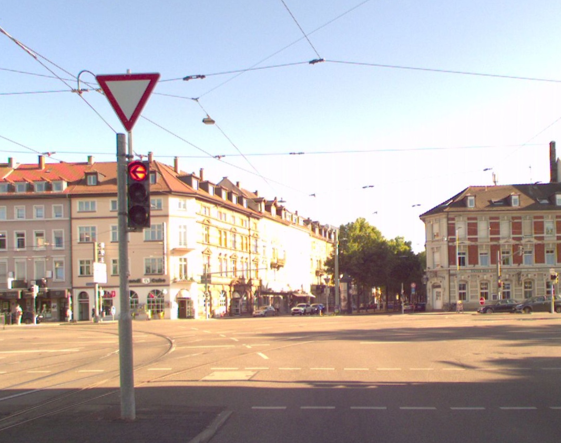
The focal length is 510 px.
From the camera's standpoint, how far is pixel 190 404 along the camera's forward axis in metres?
6.95

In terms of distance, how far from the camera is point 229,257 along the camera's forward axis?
68906 mm

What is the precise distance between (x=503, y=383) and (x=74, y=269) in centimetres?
5876

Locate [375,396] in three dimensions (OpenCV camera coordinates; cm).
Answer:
(145, 259, 729)

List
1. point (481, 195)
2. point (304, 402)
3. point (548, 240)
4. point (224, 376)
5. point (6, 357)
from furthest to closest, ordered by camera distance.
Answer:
point (481, 195) > point (548, 240) > point (6, 357) > point (224, 376) > point (304, 402)

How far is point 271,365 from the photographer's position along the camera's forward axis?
35.6ft

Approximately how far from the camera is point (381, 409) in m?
6.57

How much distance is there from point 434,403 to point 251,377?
3.59 metres

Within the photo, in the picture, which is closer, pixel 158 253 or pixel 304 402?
pixel 304 402

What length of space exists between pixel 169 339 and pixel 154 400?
43.2ft

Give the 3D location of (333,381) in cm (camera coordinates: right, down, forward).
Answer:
(97, 280, 872)

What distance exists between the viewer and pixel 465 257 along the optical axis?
202ft

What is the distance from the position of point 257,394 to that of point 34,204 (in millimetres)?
60849

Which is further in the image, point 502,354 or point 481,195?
point 481,195

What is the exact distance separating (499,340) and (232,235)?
5619 centimetres

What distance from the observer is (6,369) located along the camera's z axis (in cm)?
1167

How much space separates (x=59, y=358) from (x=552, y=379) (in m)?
12.2

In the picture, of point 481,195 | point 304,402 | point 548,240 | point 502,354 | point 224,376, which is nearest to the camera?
point 304,402

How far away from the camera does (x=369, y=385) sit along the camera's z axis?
8194 millimetres

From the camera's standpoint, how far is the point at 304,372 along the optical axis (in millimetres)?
9742

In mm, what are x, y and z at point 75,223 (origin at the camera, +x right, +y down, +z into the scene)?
(-23111, 537, 61141)

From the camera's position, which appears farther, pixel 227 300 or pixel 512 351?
pixel 227 300

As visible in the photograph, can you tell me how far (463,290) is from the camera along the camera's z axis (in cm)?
5564
